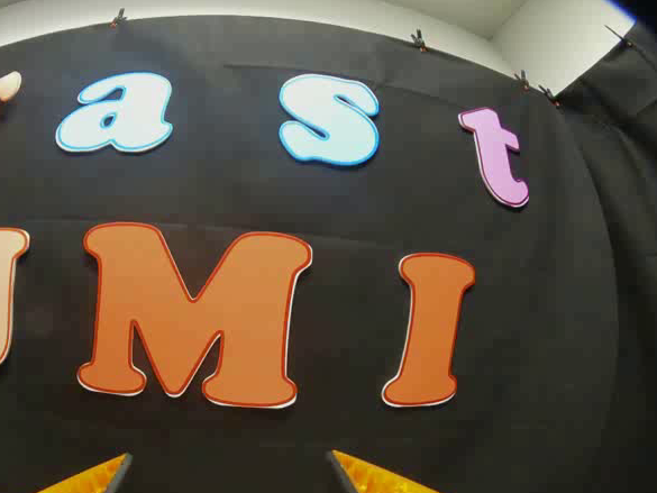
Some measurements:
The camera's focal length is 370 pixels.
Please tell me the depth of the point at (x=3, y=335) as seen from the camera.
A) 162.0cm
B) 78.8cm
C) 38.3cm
C) 38.3cm
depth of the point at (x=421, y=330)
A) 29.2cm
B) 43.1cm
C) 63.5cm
C) 63.5cm
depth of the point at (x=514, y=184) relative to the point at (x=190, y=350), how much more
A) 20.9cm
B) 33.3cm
B) 33.3cm
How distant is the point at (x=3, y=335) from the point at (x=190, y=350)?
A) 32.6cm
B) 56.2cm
A) 32.6cm
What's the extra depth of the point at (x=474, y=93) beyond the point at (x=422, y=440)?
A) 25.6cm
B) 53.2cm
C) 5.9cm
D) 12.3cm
A) 25.6cm
